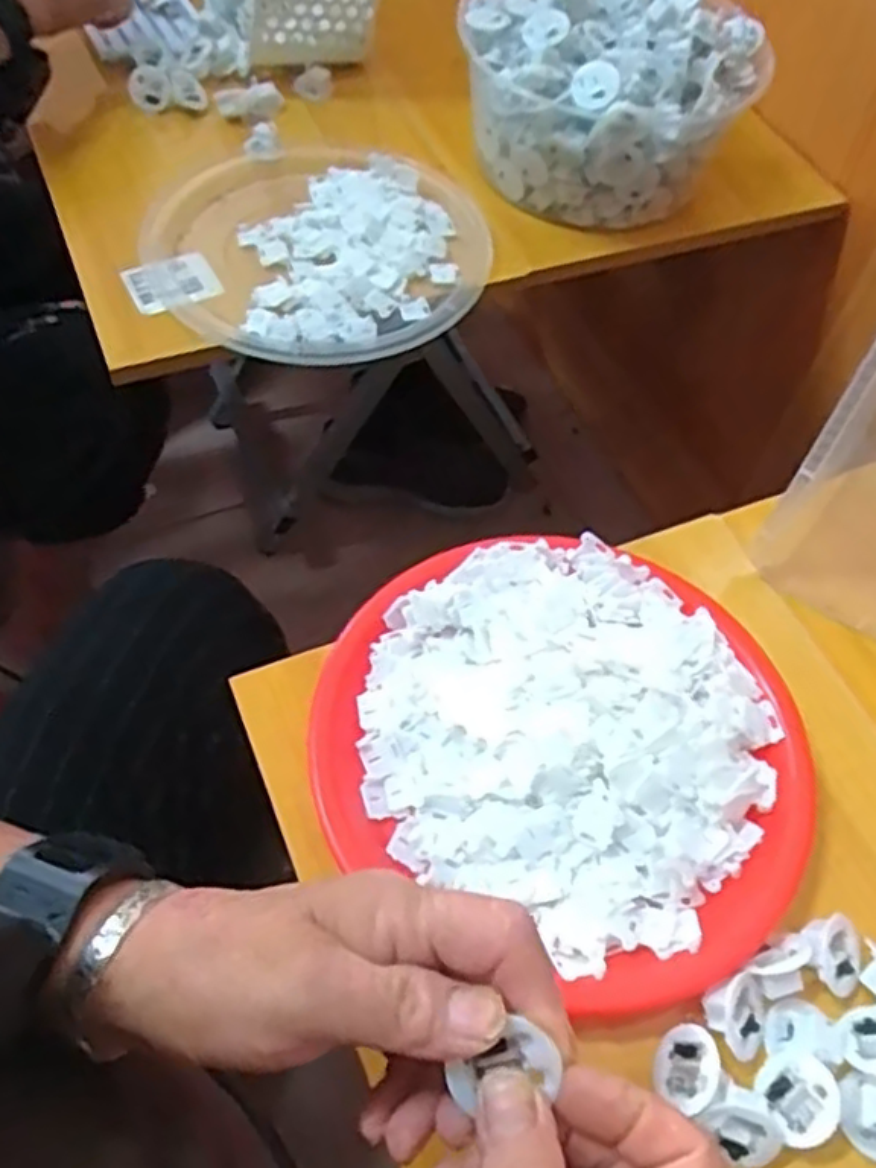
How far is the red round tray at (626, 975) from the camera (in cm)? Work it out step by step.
Endpoints: (310, 778), (815, 778)
Actual size ≈ 24.0 cm
Size in pixels = 815 - 310 = 505 px
Focal length ≈ 900 px
Depth = focal length × actual size / size in pixels = 900 × 24.0 / 505 = 42.8 cm
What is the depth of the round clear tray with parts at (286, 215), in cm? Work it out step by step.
Endpoints: (138, 253), (492, 253)
Actual size ≈ 25.0 cm
Size in pixels = 492 - 138 = 354 px
Depth = focal length × actual size / size in pixels = 900 × 25.0 / 354 = 63.6 cm
